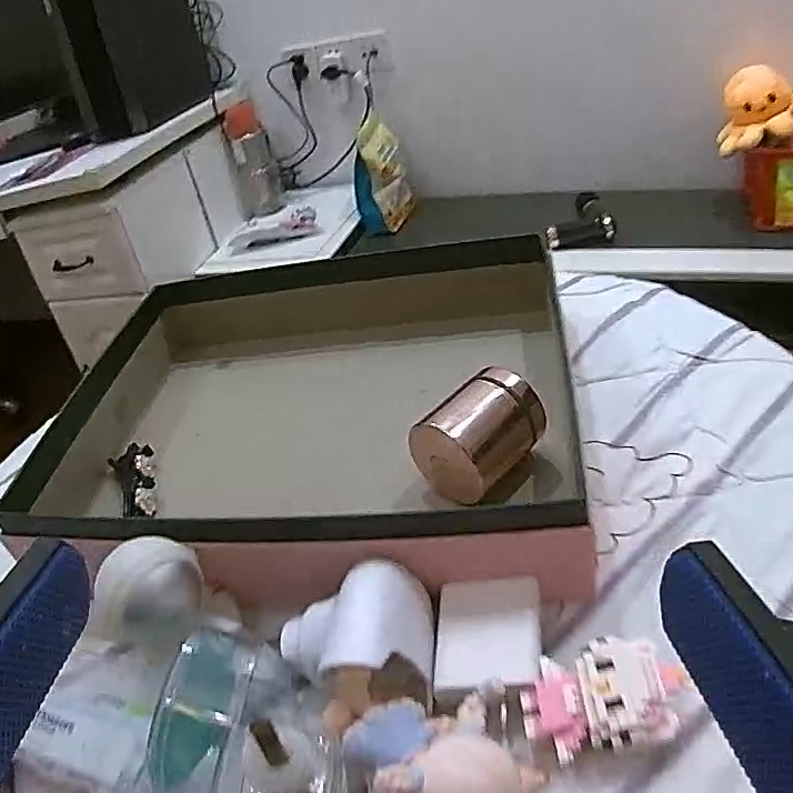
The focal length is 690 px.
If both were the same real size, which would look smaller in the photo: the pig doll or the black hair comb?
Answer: the black hair comb
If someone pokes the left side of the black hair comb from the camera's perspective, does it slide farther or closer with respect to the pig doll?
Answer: closer
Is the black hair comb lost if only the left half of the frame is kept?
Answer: no
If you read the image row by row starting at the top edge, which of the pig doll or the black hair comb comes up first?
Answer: the black hair comb
